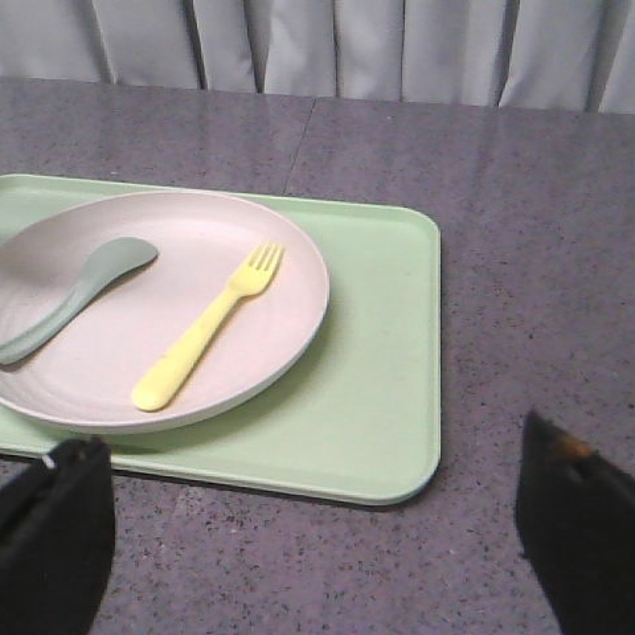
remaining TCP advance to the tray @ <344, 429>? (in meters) 0.209 meters
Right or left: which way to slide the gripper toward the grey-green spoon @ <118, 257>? left
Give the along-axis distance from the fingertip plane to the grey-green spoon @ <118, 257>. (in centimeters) 34.4 centimeters
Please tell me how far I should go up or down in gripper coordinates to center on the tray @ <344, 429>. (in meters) down 0.118 meters
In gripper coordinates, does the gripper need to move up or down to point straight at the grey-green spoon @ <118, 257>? down
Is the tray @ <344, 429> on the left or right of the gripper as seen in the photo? right
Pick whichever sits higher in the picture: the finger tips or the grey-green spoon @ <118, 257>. the grey-green spoon @ <118, 257>
